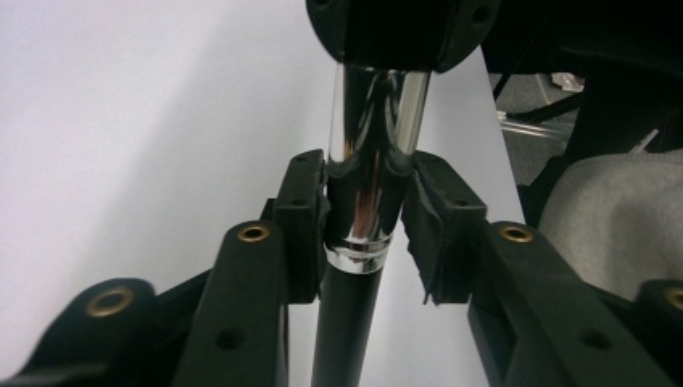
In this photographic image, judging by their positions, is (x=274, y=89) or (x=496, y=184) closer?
(x=496, y=184)

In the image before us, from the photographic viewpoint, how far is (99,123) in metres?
0.242

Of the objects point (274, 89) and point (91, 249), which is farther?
point (274, 89)

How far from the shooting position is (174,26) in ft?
1.068

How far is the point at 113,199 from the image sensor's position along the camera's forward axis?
206mm

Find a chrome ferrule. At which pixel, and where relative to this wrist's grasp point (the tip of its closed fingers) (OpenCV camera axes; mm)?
(366,186), offset (-4, -4, -28)

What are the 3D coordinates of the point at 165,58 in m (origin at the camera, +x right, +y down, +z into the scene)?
(-0.149, -0.114, 0.294)

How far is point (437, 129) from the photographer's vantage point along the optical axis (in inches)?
10.69

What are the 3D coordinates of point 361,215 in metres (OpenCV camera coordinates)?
(0.005, 0.005, 0.087)

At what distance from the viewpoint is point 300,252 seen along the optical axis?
76 millimetres

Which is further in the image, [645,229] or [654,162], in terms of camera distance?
[654,162]

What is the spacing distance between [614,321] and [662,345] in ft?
0.051

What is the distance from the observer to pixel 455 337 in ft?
0.578

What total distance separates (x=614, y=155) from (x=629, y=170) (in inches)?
0.86

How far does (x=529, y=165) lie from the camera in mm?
1116

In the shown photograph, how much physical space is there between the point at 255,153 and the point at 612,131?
384 millimetres

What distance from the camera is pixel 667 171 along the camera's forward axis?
25.5 centimetres
